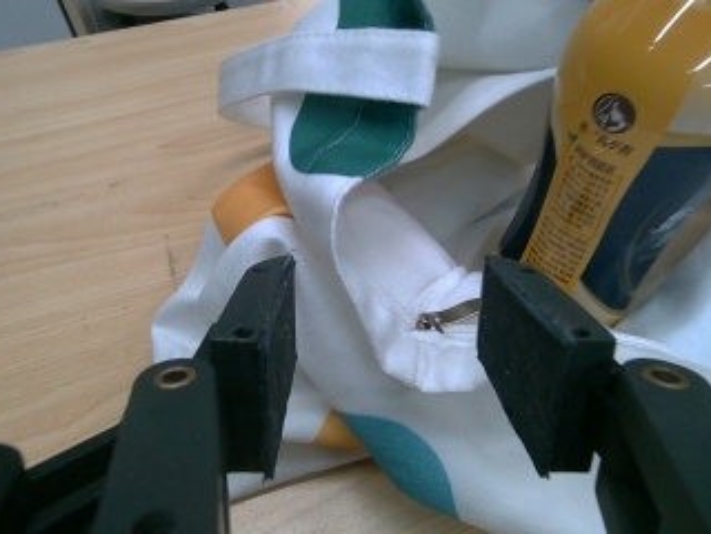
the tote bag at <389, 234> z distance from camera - 17.9 centimeters
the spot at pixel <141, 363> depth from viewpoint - 20.3 centimeters
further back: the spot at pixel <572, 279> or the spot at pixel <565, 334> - the spot at pixel <572, 279>
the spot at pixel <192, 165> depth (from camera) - 28.8 centimeters
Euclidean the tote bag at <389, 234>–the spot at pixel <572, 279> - 6.7 centimeters
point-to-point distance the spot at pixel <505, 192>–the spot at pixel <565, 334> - 19.7 centimeters
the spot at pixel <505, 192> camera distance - 26.0 centimeters
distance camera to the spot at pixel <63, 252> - 24.1 centimeters
